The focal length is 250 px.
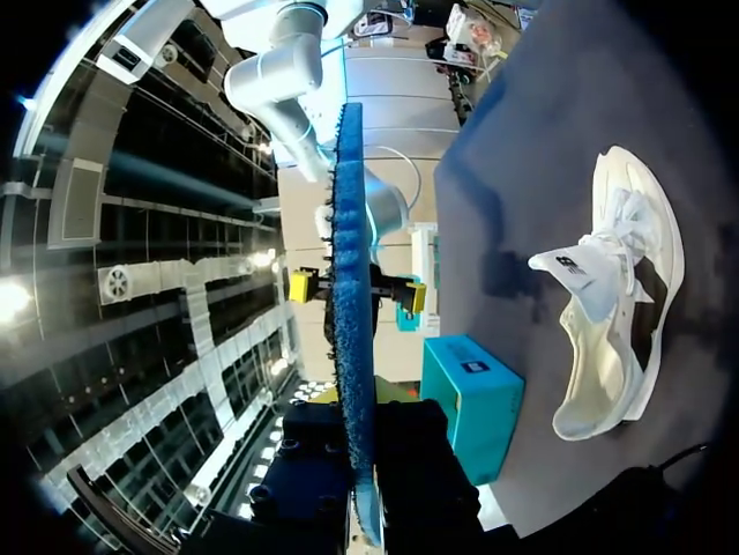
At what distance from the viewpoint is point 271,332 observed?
753.3 centimetres

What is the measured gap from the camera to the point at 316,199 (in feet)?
6.967

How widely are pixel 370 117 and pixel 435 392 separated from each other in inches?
93.32

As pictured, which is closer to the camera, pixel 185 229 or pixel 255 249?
pixel 185 229

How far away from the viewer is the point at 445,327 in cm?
94.4

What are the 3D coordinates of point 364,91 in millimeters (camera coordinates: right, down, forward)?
(-33, -1954, 1939)

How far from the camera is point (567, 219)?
0.845ft

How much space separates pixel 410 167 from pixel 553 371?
2.074 m

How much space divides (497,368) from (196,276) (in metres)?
6.053

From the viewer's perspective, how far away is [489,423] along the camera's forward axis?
374mm

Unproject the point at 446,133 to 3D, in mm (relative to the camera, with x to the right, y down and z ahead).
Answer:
(756, -1434, 1941)

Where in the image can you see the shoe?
[612,312]

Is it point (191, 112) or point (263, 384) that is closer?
point (191, 112)

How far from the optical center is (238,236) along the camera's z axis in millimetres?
6348

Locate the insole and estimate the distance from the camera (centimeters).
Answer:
(351,347), 6.0 centimeters

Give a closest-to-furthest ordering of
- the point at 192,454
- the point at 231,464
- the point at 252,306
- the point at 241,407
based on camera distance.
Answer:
1. the point at 192,454
2. the point at 231,464
3. the point at 241,407
4. the point at 252,306

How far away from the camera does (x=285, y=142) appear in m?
0.463

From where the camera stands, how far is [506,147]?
1.272 ft

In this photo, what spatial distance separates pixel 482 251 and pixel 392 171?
1.689 meters
